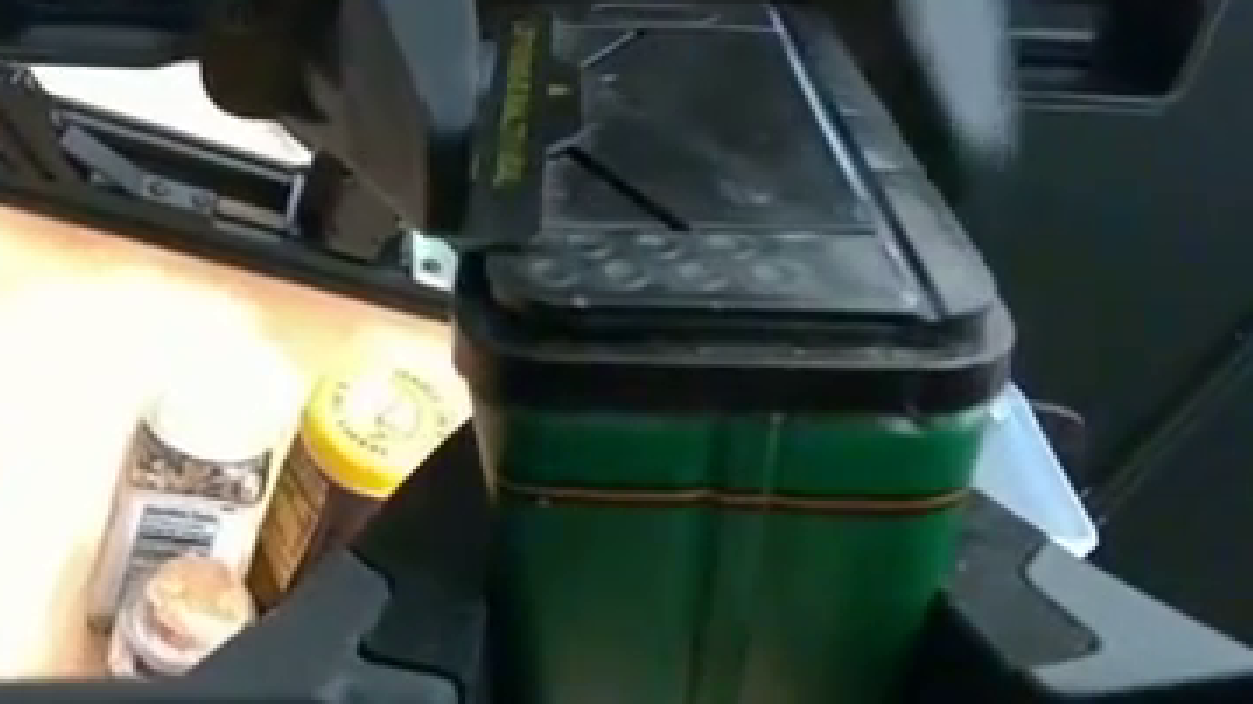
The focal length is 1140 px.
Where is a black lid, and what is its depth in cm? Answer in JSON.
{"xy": [740, 267], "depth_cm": 6.8}
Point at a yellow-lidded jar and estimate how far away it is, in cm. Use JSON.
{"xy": [383, 411], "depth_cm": 35.6}
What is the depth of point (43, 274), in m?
0.495
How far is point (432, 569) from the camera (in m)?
0.072
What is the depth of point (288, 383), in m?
0.351
